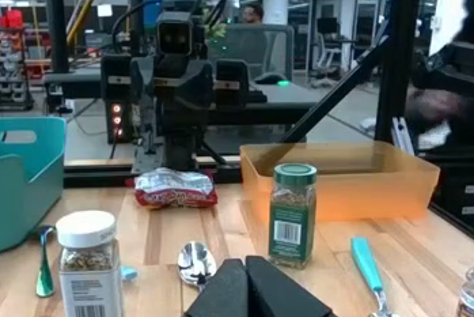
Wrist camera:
Which edge should a side-to-side scan start from, left or right, if the spice jar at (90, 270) is meant to come ahead of the teal handle?
Answer: Left
Setting something down next to the teal handle but not between the teal handle and the spice jar, which side of the teal handle should it go, right or left?
Answer: Right
